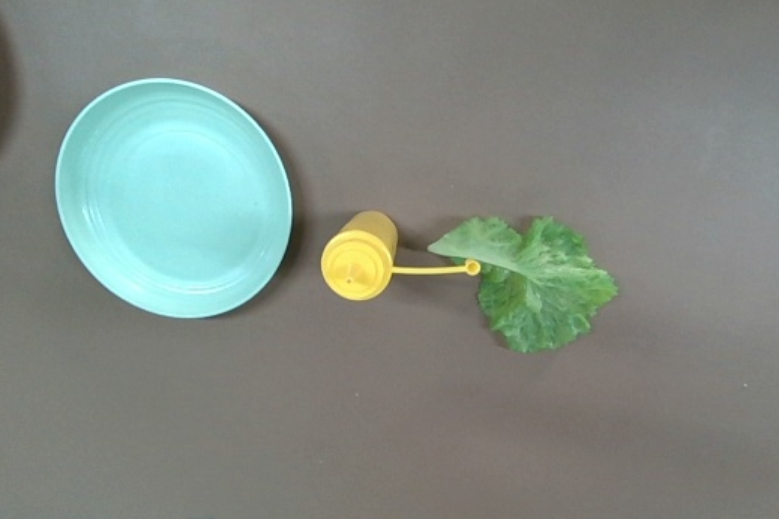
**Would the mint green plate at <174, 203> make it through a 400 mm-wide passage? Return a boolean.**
True

